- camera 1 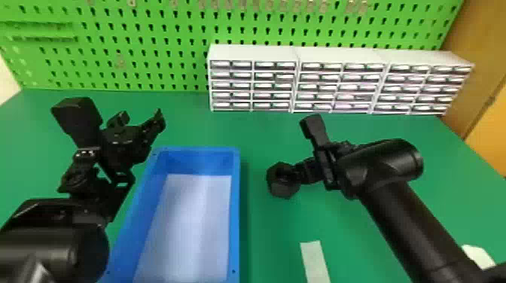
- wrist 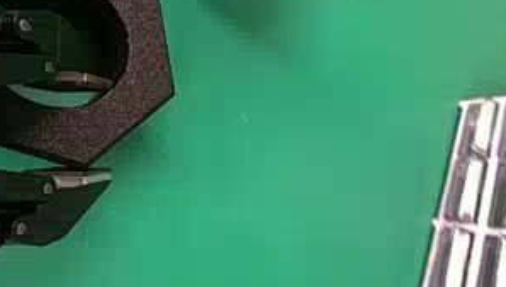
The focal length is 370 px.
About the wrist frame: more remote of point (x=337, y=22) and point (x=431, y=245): Point (x=431, y=245)
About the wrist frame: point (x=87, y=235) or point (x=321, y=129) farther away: Point (x=321, y=129)
